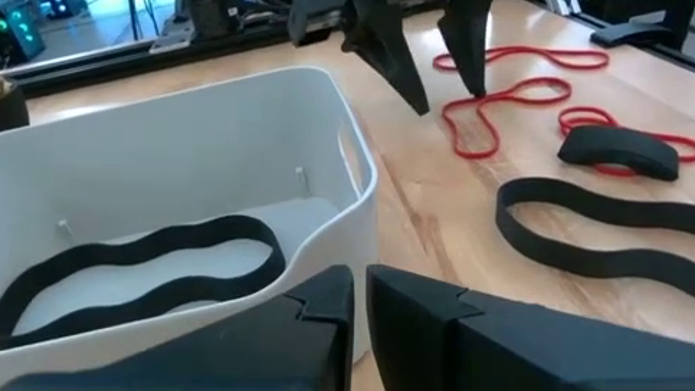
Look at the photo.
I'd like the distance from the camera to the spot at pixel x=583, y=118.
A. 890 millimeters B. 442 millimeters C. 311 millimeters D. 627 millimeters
C
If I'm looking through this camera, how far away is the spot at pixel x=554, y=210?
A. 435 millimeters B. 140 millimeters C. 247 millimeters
C
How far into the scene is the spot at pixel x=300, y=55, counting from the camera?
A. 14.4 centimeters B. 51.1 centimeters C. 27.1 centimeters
B
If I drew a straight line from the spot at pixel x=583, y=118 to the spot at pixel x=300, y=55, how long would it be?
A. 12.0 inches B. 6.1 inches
A
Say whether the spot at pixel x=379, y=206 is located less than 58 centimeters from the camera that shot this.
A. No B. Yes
B
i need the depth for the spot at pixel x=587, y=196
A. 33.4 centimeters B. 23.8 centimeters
B
